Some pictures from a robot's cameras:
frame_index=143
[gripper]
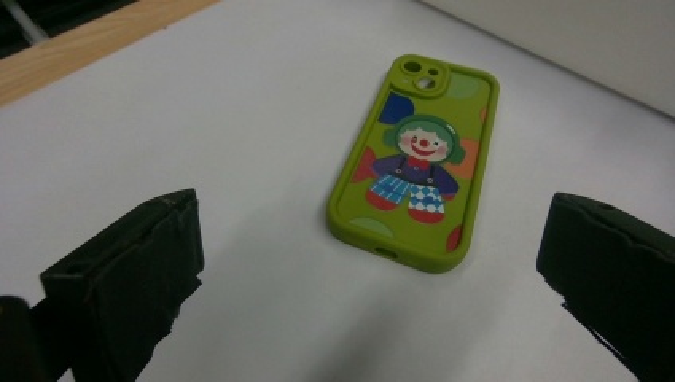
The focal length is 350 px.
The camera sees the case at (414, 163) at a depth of 19.8 centimetres.
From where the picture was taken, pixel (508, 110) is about 23.6 centimetres away.
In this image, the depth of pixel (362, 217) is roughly 18.0 centimetres.
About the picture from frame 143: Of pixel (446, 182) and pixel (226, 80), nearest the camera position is pixel (446, 182).
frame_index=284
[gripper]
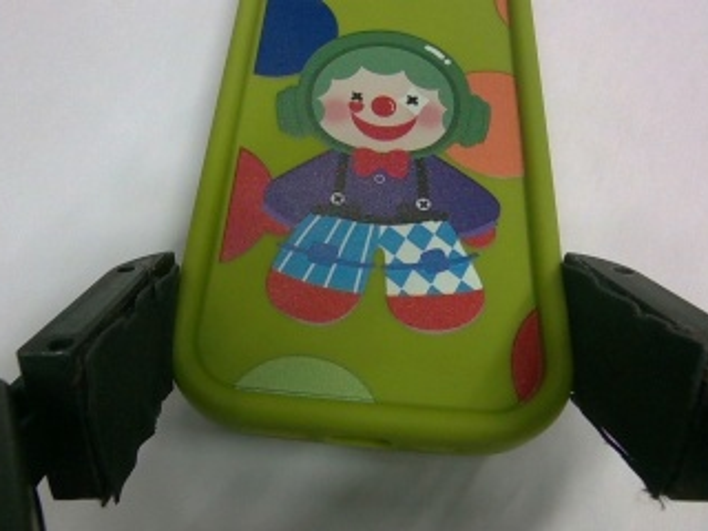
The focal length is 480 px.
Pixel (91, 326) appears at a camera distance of 6.4 centimetres.
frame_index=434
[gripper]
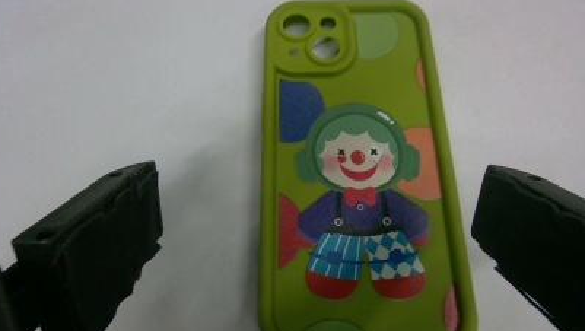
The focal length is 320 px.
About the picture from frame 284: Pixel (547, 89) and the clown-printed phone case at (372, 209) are 7.5 centimetres apart.
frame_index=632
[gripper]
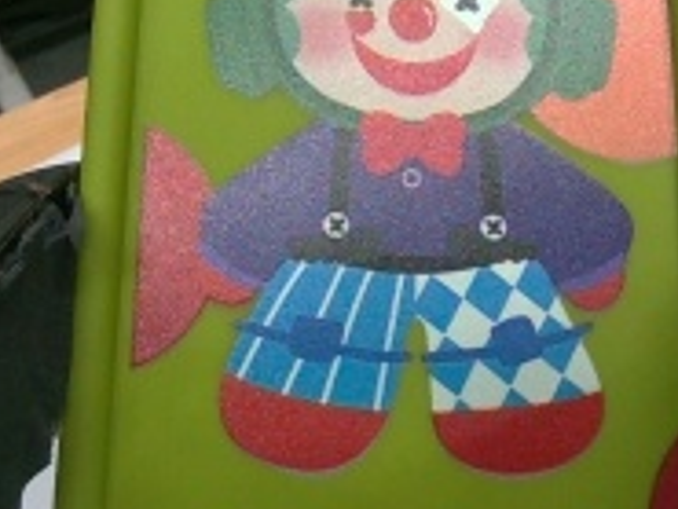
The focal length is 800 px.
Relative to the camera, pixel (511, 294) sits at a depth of 8.3 centimetres.
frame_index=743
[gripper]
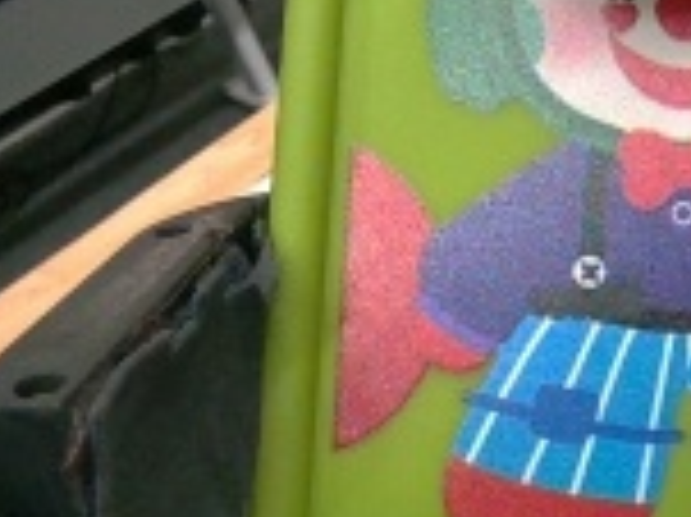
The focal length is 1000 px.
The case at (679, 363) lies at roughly 7.9 centimetres from the camera.
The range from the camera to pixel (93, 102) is 234.0 centimetres.
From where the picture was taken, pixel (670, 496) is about 7.7 centimetres away.
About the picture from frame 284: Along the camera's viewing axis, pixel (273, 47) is 10.8 centimetres out.
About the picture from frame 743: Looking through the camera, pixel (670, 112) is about 8.2 centimetres away.
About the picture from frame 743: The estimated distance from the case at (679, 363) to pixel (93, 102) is 235.6 centimetres.
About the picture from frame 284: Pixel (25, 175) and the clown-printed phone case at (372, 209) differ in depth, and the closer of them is the clown-printed phone case at (372, 209).
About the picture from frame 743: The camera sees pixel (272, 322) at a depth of 8.6 centimetres.
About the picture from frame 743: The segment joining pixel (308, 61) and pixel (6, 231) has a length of 202.1 centimetres.
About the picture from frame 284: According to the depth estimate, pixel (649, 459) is 6.8 centimetres from the camera.
